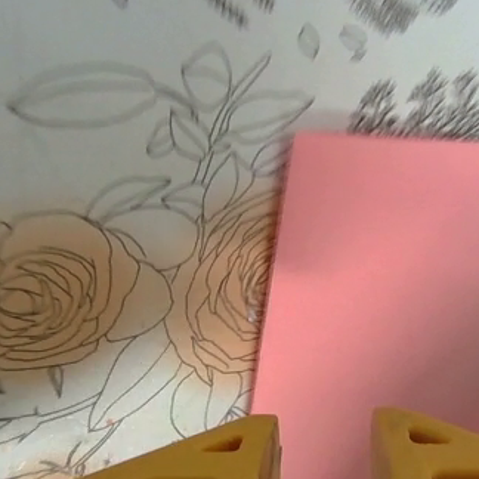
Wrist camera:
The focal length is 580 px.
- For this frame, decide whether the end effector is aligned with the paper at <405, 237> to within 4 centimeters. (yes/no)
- yes
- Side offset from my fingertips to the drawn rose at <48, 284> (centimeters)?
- 4 centimeters left
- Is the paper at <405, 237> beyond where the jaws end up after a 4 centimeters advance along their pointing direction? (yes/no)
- yes
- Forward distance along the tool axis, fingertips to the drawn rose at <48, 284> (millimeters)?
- approximately 5 millimeters
